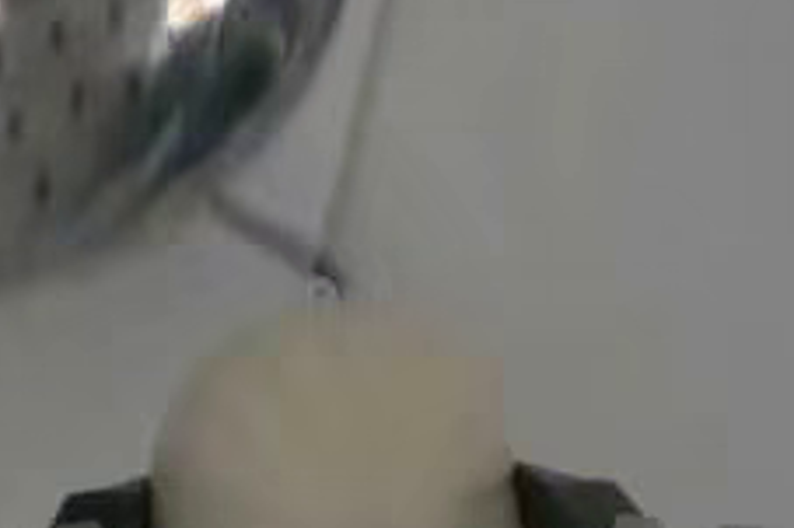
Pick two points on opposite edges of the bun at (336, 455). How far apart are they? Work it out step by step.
Actual size ≈ 7.1 cm
Edges: (152, 460), (509, 452)
Size in pixels = √((509 − 152)² + (460 − 452)²) = 357 px
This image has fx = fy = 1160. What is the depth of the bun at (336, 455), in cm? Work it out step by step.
Depth = focal length × actual size ÷ size in pixels = 1160 × 7.1 ÷ 357 = 23.1 cm
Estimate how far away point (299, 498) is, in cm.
22.2
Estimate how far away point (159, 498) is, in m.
0.225
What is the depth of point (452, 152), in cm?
59.8
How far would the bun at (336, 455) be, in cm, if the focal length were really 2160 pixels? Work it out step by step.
Depth = focal length × actual size ÷ size in pixels = 2160 × 7.1 ÷ 357 = 43.0 cm
